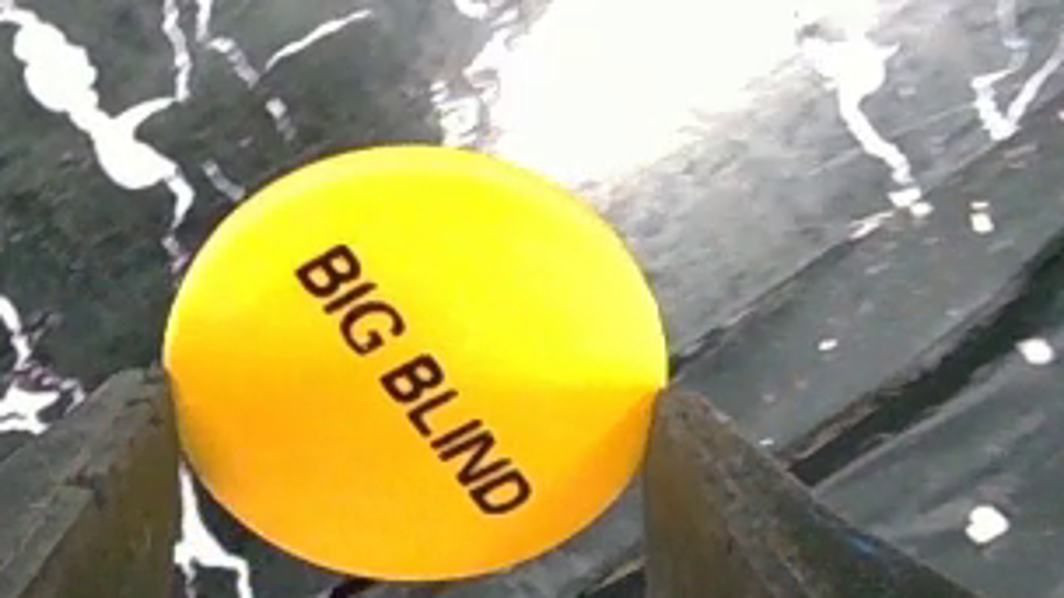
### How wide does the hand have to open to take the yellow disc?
4.6cm.

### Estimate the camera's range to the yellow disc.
13.8cm.

